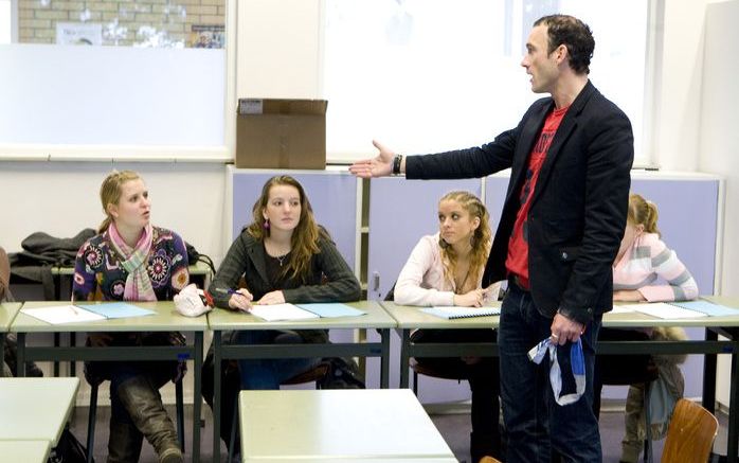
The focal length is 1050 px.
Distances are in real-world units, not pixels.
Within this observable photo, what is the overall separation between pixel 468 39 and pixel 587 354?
2845mm

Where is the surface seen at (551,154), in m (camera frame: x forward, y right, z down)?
(3.16, 0.55, -0.23)

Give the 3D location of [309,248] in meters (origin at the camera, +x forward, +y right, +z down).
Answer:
(4.35, -0.25, 0.07)

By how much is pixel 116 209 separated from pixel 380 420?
1940 millimetres

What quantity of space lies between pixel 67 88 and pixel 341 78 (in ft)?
4.62

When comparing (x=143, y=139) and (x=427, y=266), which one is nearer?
(x=427, y=266)

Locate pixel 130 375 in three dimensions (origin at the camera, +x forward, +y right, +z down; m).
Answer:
(4.00, -0.91, 0.55)

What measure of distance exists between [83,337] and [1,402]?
8.49 feet

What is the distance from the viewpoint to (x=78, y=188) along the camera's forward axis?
5277 mm

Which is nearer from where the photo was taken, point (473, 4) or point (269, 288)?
point (269, 288)

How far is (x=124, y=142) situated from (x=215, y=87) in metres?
0.55

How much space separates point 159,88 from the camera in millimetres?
5418

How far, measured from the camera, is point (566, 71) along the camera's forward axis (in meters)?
3.20

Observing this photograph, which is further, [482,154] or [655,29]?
[655,29]

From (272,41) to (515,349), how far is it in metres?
2.55

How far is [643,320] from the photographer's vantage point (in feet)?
13.3

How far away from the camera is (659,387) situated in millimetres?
4379

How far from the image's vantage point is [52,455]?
3.34 metres

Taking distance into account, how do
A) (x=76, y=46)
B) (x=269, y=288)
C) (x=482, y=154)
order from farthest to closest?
(x=76, y=46) > (x=269, y=288) > (x=482, y=154)

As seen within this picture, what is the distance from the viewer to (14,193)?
522cm

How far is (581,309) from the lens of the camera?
306cm

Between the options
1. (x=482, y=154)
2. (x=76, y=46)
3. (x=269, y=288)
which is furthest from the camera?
(x=76, y=46)

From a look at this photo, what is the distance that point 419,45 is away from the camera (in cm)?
566
